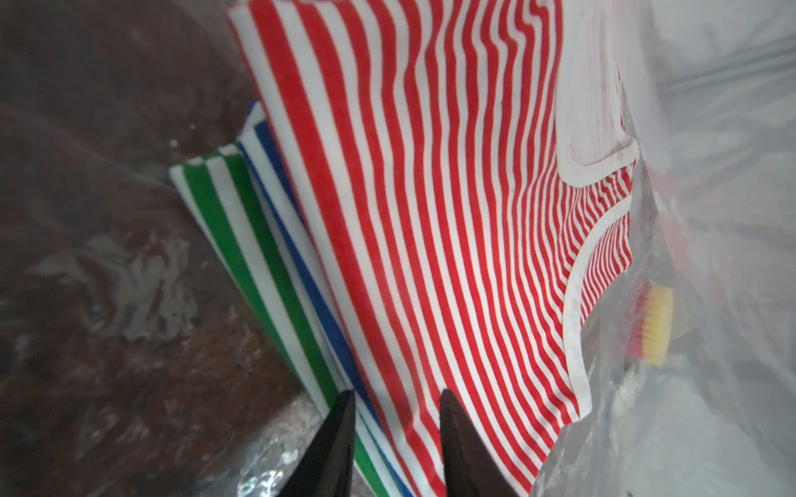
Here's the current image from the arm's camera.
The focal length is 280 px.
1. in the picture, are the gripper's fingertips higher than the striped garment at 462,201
No
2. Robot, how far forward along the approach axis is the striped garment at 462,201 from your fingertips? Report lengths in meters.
0.051 m
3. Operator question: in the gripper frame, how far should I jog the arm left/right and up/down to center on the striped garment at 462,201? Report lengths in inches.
Right: 1.1 in, then up: 2.0 in
